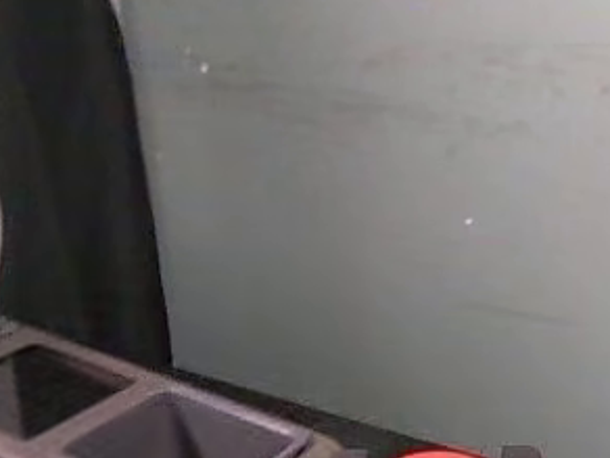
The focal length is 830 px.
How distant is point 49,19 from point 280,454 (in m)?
0.768

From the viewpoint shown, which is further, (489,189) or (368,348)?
(368,348)

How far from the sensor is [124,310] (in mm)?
1051

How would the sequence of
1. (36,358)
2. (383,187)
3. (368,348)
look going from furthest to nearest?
(368,348) > (383,187) > (36,358)

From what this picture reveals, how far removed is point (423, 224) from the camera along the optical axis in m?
0.821

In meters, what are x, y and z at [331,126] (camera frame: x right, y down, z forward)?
(0.028, -0.106, 0.843)

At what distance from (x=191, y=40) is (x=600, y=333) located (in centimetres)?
52.8

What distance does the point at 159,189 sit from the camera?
1.021 metres

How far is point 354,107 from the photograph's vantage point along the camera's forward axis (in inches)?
32.30

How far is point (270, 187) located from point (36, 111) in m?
0.270

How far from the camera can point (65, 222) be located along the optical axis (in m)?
0.992

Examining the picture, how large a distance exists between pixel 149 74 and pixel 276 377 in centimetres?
39.1

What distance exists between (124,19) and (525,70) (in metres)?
0.486

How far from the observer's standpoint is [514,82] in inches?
28.11

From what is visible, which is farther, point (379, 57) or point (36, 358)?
point (379, 57)

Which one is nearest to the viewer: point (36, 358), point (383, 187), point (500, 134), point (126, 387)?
point (126, 387)

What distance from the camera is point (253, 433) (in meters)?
0.264

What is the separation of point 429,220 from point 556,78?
0.198 m

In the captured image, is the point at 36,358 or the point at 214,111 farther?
the point at 214,111

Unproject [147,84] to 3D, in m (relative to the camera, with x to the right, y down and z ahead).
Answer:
(-0.183, -0.170, 0.972)

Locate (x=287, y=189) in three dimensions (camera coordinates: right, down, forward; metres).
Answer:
(-0.018, -0.044, 0.905)

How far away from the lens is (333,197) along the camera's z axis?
2.866ft

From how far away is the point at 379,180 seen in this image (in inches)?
32.78
